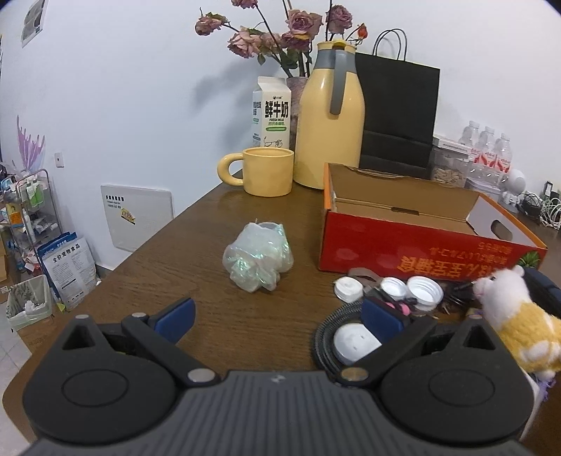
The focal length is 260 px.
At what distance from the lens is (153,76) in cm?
72.6

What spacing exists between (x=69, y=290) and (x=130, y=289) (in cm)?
125.1

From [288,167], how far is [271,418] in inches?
17.70

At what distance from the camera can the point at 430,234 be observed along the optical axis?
23.3 centimetres

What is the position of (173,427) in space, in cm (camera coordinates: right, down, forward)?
(-2.1, 3.9, 3.9)

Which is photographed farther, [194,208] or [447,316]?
[194,208]

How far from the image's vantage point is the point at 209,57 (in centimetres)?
66.6

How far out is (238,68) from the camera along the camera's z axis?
67.1cm

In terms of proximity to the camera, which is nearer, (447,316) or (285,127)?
(447,316)

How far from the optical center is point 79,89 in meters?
0.79

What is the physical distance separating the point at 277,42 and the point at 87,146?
970mm

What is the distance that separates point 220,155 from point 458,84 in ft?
2.58

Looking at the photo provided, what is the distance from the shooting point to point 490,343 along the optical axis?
6.3 centimetres

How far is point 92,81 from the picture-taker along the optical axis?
76.8cm

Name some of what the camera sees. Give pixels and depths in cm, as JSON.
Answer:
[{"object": "table", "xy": [210, 245], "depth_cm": 31.8}]

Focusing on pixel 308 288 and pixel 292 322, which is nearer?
pixel 292 322

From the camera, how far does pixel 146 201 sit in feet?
3.15

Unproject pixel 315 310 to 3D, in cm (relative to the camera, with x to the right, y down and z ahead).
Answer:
(3.3, 6.9, 23.0)
